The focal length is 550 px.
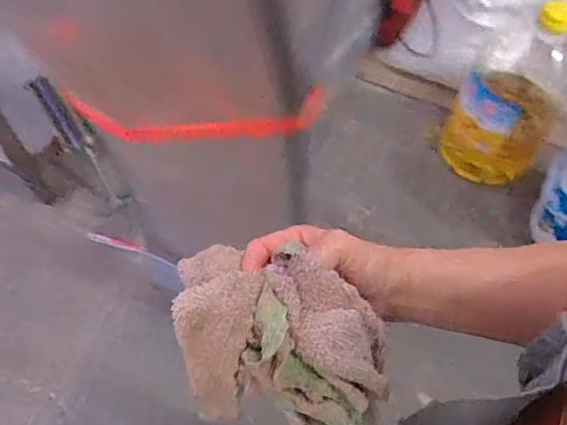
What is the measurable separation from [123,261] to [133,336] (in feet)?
0.662

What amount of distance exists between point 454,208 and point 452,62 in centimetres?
43.1

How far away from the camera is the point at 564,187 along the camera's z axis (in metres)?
1.306

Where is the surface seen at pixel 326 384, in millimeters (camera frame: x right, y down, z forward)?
(29, 114, 361)

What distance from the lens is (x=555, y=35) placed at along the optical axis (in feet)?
4.190

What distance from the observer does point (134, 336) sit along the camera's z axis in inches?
53.16

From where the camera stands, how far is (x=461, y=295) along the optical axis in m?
0.404

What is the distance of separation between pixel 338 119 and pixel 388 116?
22.2 cm

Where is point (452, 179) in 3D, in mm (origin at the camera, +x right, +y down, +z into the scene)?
(480, -93, 1575)

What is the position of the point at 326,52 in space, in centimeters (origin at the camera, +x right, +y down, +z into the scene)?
(13.1, -47.8, 167.7)

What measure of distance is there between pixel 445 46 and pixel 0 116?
1.169m

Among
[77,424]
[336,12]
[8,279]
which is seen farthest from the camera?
[336,12]

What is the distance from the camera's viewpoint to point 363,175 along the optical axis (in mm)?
1559

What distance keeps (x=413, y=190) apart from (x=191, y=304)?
1.282 meters

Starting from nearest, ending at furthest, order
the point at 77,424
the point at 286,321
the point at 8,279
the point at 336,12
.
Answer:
the point at 286,321
the point at 77,424
the point at 8,279
the point at 336,12

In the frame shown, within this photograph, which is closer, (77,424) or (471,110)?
(77,424)

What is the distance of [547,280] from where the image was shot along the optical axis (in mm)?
406

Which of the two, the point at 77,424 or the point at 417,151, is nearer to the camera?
the point at 77,424

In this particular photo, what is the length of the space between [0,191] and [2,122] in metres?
0.288

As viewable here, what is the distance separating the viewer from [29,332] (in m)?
1.343

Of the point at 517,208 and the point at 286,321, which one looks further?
the point at 517,208

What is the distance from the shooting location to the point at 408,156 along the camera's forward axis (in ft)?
5.296

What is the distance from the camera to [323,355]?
13.66 inches
